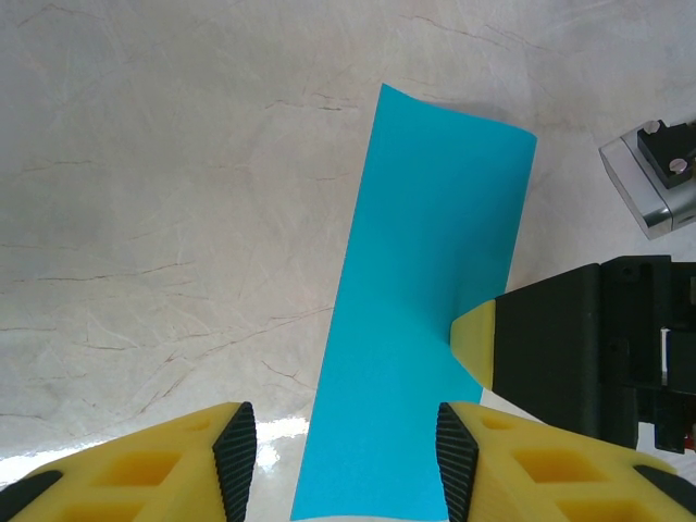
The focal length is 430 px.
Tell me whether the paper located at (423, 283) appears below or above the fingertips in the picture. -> Above.
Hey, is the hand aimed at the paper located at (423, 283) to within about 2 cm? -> Nope.
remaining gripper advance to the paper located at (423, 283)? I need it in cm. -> 11.2 cm.
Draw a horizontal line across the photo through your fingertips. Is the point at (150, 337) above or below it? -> Above.
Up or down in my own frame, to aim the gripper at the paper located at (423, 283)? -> Down.
